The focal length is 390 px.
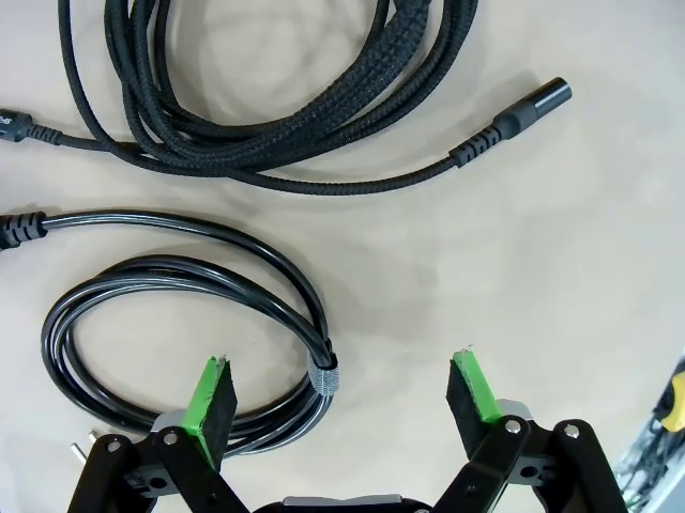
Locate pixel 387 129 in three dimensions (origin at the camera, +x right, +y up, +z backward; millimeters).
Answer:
(17, 49, -137)

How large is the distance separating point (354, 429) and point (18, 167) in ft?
0.685

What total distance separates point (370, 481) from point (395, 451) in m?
0.029

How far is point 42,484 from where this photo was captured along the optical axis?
0.208 metres

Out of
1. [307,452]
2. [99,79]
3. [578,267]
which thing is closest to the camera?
[99,79]

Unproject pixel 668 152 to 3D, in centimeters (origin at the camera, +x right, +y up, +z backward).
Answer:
(16.9, 5.7, -14.3)

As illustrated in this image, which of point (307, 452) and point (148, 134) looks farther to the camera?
point (307, 452)

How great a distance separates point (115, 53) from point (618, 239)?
229 millimetres

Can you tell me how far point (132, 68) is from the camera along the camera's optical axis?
0.340 ft

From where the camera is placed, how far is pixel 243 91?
0.129m

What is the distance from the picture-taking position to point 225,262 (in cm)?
15.1

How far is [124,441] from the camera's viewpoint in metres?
0.085

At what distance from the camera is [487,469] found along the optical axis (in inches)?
3.04

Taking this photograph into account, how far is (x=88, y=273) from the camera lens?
14.9 centimetres

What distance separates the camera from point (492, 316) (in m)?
0.167

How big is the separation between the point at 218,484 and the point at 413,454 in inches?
5.98

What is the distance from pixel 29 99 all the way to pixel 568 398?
1.046ft

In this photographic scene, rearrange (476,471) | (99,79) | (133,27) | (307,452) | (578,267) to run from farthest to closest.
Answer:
(307,452), (578,267), (99,79), (133,27), (476,471)

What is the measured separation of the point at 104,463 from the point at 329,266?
108 mm

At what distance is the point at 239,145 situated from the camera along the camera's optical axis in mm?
125

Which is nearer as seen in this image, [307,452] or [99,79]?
[99,79]

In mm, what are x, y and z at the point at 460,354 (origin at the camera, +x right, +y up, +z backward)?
(43, -33, -132)

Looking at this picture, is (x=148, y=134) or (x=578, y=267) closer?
(x=148, y=134)
